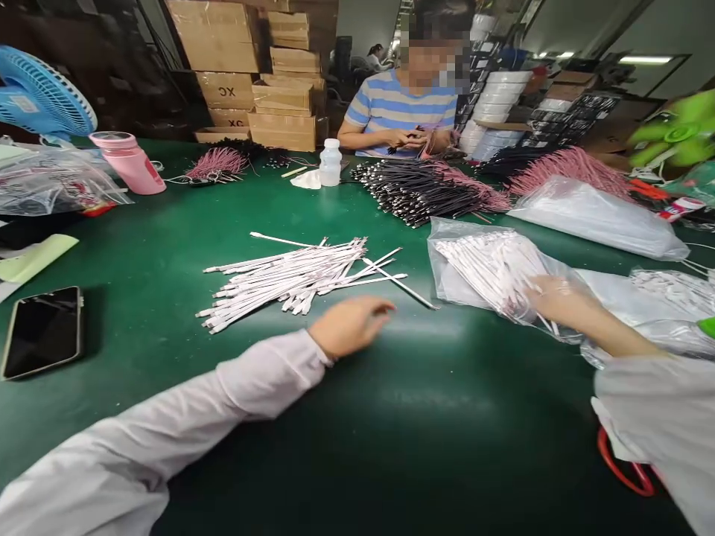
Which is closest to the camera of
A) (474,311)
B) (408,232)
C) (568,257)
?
(474,311)

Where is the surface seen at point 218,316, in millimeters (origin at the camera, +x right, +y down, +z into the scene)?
(-231, 108, 372)

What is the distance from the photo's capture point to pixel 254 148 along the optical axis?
93.5cm

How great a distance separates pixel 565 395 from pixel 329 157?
875mm

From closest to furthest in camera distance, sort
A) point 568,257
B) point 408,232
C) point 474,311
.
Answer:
point 474,311, point 408,232, point 568,257

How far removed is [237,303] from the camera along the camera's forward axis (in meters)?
0.40

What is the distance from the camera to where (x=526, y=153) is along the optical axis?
1100 millimetres

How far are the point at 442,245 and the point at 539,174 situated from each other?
0.84 metres

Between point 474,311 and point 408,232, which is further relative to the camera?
point 408,232

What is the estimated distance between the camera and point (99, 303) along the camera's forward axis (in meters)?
0.38

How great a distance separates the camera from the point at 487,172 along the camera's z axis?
106.6 centimetres

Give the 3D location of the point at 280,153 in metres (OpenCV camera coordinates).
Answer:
(-0.340, -0.668, 1.003)

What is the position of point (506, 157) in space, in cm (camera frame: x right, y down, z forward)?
(64.3, -63.8, 109.2)

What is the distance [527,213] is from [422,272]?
53.8cm

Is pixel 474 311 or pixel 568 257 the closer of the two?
pixel 474 311

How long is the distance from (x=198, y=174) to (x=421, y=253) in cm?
79.2

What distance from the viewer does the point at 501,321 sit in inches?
17.99

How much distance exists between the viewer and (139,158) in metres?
0.57

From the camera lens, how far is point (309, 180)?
82.5cm

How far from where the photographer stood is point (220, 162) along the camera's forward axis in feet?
2.60

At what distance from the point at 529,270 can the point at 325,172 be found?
26.17 inches

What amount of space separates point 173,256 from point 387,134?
120.6cm
